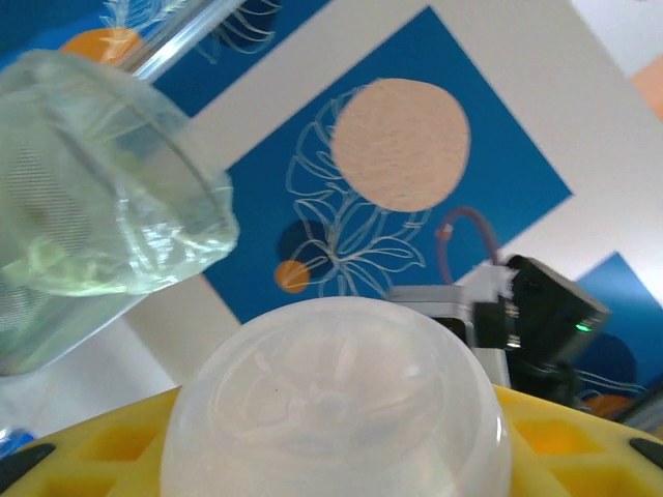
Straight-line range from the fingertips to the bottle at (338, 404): 3.5 cm.
